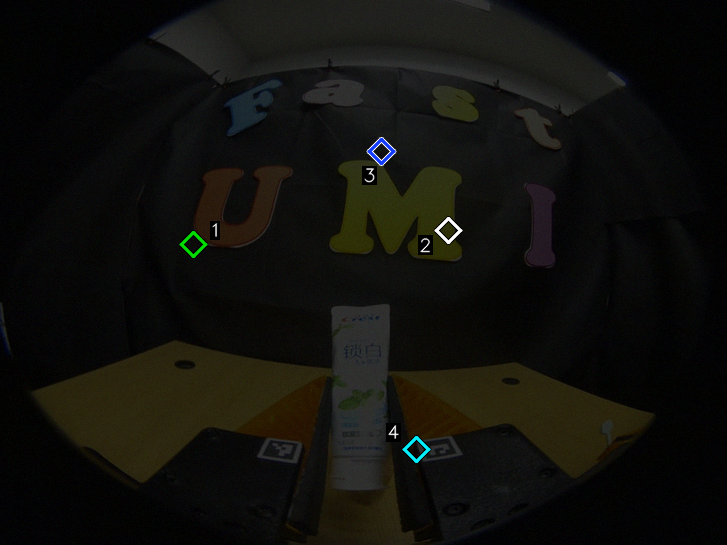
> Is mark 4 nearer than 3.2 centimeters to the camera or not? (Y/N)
N
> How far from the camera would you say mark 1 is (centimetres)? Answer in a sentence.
Its depth is about 55.5 centimeters.
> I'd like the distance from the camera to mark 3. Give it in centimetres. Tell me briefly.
60.8 centimeters, roughly.
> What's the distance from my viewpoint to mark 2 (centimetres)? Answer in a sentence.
Its depth is about 59.6 centimeters.
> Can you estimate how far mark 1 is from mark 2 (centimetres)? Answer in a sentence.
It's about 70.0 centimeters.
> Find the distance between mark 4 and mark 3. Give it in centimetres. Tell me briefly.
71.4 centimeters
